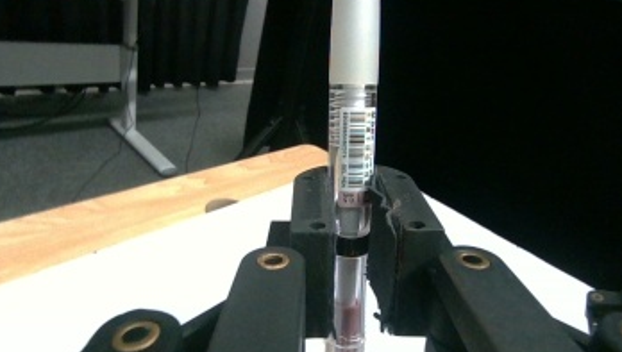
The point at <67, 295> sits 0.9 feet from the camera.
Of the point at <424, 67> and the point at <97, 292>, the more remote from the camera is the point at <424, 67>.
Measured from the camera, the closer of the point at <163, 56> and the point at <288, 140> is the point at <288, 140>.
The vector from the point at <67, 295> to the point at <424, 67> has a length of 3.4 feet.
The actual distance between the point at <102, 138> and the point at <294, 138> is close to 2.7 feet.
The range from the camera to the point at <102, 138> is 5.4 feet.
